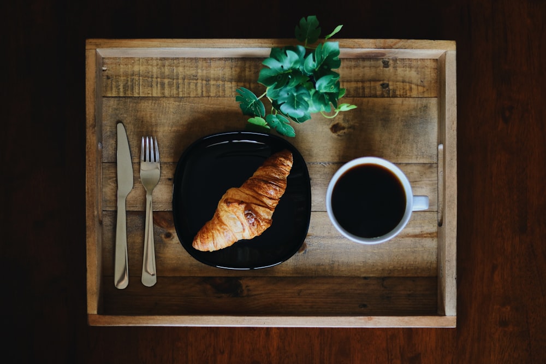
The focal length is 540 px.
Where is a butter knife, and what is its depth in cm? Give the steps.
Pixel: (122, 209)
Opposite edges: (120, 288), (122, 124)
Size in pixels = √((122 - 120)² + (288 - 124)²) = 164 px
Real size ≈ 21.0 cm
Depth = focal length · real size / size in pixels = 540 · 21.0 / 164 = 69.1 cm
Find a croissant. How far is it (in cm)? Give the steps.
Pixel: (247, 206)
Opposite edges: (203, 251), (291, 153)
Size in pixels = √((291 - 203)² + (251 - 153)²) = 132 px
Real size ≈ 16.3 cm
Depth = focal length · real size / size in pixels = 540 · 16.3 / 132 = 66.7 cm
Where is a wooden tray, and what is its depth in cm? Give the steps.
Pixel: (326, 258)
Opposite edges: (88, 168), (454, 200)
Size in pixels = √((454 - 88)² + (200 - 168)²) = 367 px
Real size ≈ 47.9 cm
Depth = focal length · real size / size in pixels = 540 · 47.9 / 367 = 70.5 cm
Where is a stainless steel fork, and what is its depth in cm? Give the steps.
Pixel: (149, 186)
Opposite edges: (149, 136), (149, 286)
Size in pixels = 286 - 136 = 150 px
Real size ≈ 19.3 cm
Depth = focal length · real size / size in pixels = 540 · 19.3 / 150 = 69.5 cm
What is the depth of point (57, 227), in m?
0.810
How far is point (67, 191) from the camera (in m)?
0.811
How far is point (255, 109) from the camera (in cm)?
67.5
